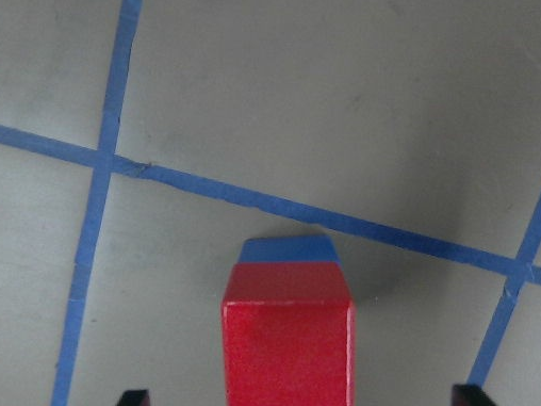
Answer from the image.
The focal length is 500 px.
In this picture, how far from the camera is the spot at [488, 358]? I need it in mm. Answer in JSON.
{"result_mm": 286}
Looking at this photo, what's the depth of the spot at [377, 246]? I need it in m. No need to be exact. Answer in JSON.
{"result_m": 0.28}
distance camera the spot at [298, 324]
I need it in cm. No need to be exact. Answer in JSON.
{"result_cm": 18}
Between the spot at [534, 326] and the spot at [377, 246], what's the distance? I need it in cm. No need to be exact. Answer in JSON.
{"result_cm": 10}
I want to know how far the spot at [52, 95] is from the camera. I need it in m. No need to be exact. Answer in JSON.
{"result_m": 0.26}
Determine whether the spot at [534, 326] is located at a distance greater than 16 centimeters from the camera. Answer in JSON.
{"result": true}
